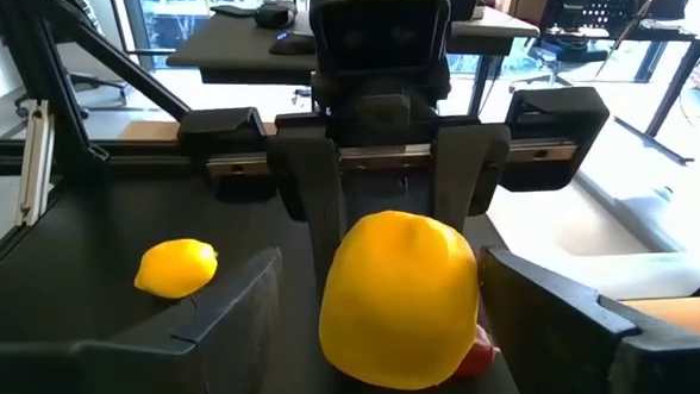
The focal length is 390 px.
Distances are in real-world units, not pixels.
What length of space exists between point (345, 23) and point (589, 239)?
0.439 metres

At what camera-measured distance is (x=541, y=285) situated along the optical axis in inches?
3.08

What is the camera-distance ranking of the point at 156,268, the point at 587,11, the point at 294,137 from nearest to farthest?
the point at 294,137
the point at 156,268
the point at 587,11

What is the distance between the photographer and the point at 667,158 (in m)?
2.732

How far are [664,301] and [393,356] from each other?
0.998ft

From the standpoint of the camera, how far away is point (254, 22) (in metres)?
1.135

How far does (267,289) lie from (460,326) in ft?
0.173

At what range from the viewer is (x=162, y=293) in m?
0.338

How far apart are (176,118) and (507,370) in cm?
46.8

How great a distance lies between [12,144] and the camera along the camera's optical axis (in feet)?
1.727

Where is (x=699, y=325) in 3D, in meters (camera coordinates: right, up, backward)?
(0.276, -0.102, -0.304)

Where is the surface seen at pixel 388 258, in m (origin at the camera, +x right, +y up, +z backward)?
(0.011, -0.017, -0.108)

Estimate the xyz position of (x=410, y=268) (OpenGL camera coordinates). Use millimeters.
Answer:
(16, -20, -106)

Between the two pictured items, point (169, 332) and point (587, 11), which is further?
point (587, 11)

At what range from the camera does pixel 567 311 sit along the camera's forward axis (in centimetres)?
6.9

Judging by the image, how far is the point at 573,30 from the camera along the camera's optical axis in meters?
2.114

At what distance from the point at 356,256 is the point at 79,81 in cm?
373.2

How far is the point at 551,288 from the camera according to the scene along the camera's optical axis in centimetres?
7.6

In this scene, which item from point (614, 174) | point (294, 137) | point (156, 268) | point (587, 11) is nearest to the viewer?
point (294, 137)

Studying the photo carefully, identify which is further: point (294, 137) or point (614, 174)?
point (614, 174)

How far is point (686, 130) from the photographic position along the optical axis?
315.6cm

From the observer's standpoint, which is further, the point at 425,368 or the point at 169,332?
the point at 425,368
